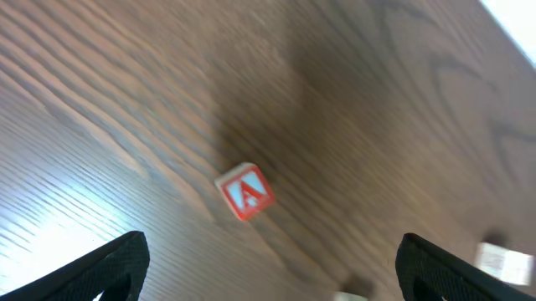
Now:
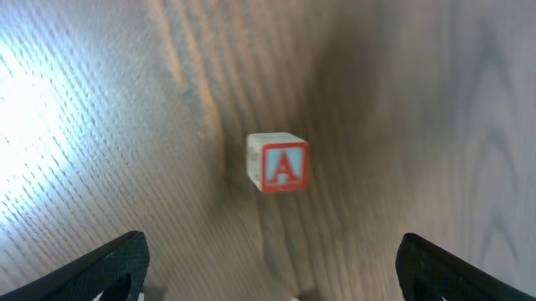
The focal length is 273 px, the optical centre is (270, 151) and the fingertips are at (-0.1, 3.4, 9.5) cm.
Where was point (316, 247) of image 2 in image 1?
[331, 239]
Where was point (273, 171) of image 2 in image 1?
[241, 200]
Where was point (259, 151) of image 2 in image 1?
[221, 190]
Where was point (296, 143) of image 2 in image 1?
[248, 169]
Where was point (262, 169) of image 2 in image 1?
[230, 202]
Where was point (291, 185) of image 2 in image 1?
[263, 203]
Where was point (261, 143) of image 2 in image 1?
[220, 183]
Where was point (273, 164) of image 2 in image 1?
[238, 194]
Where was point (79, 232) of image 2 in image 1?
out of view
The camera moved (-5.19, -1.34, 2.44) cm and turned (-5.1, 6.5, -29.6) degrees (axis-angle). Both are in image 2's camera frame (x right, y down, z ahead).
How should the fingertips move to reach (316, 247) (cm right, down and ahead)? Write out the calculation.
In image 1: (331, 239)
Lens distortion: small
Corrected for the turn = (331, 239) rotated by (5.1, -6.5, 29.6) degrees = (256, 223)
Parallax in x = 256 - 316 = -60 px
Pixels from centre = 256 - 270 = -14 px
Depth = (focal length * move right - pixels from centre * move ahead) / parallax = (273 * (-5.19) - (-14) * 2.44) / (-60) = (-1416.87 - (-34.16)) / (-60) = -1382.71 / (-60) = 23.0 cm
Right of the camera ≈ 4.0 cm
Down from the camera ≈ 8.2 cm
From the fingertips = (right, down, depth) - fingertips = (4.0, 8.2, 23.0) - (-0.1, 3.4, 9.5) = (4.1, 4.8, 13.5) cm
If I closed now, would that point be between the fingertips? no
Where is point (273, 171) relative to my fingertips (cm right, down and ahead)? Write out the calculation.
In image 1: (241, 200)
Lens distortion: small
Corrected for the turn = (241, 200) rotated by (5.1, -6.5, 29.6) degrees = (196, 148)
Parallax in x = 196 - 273 = -77 px
Pixels from centre = 196 - 270 = -74 px
Depth = (focal length * move right - pixels from centre * move ahead) / parallax = (273 * (-5.19) - (-74) * 2.44) / (-77) = (-1416.87 - (-180.56)) / (-77) = -1236.31 / (-77) = 16.1 cm
Right of the camera = (x - centre x) * depth / focal length = (273 - 270) * 16.1 / 273 = 0.2 cm
Down from the camera = (y - centre y) * depth / focal length = (171 - 151) * 16.1 / 273 = 1.2 cm
From the fingertips = (right, down, depth) - fingertips = (0.2, 1.2, 16.1) - (-0.1, 3.4, 9.5) = (0.3, -2.2, 6.6) cm
If I closed now, would that point be between the fingertips? no
